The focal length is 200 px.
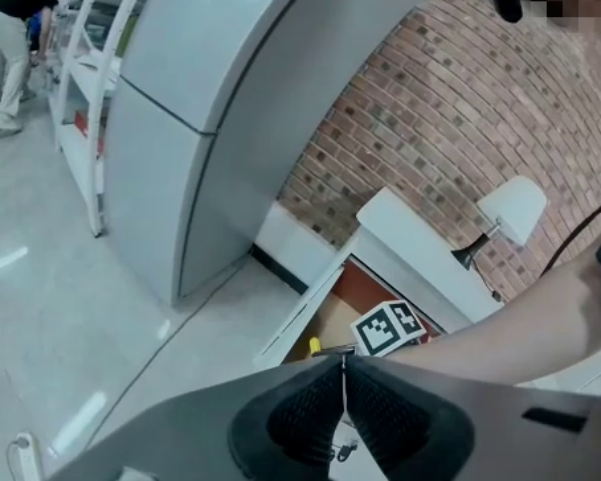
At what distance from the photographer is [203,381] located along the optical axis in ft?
1.983

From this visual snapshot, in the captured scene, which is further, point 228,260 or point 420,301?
point 228,260

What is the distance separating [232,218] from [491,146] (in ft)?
3.546

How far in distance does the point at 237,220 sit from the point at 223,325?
1.465 feet

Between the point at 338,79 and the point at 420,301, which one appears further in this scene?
the point at 338,79

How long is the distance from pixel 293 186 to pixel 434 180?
660 mm

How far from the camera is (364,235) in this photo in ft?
1.183

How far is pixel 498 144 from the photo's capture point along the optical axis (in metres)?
0.538

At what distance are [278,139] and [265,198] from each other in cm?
31.3

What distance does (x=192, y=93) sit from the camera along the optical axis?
35.0 centimetres

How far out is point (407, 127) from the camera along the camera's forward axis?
69.6 cm

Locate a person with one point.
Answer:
(7, 28)

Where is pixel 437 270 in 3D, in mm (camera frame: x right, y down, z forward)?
(264, 55, 328)

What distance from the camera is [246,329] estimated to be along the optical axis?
0.843 m

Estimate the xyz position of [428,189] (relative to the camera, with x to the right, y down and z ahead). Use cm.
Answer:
(53.3, -23.0, 73.6)

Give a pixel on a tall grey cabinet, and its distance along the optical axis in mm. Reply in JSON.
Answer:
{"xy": [242, 82], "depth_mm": 366}

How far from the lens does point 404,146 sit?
0.726 meters

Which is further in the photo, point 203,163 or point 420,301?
point 203,163

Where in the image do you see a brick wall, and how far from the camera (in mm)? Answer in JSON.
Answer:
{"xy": [467, 94], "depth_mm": 536}

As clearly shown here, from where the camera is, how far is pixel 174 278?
2.074 ft
